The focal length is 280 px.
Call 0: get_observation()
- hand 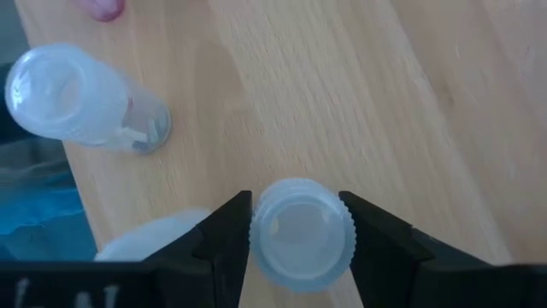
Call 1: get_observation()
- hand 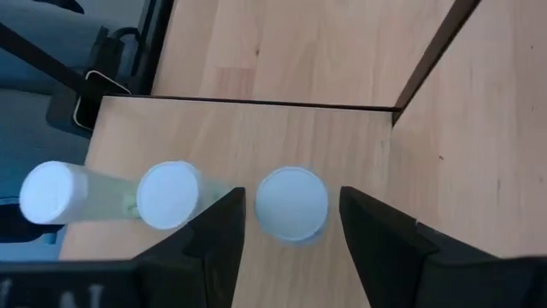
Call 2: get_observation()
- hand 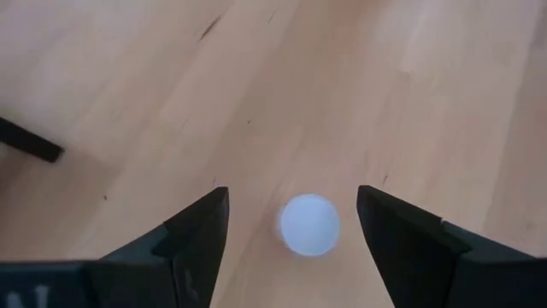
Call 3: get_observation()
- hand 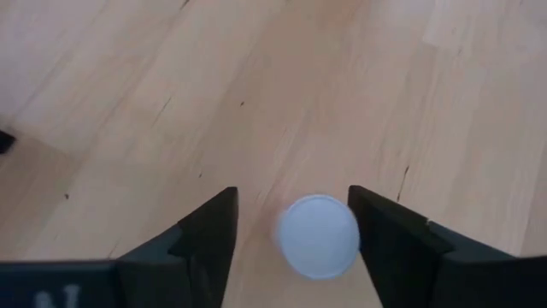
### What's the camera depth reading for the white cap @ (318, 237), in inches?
It's 3.5 inches away.

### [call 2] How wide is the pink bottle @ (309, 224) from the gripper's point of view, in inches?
1.1 inches

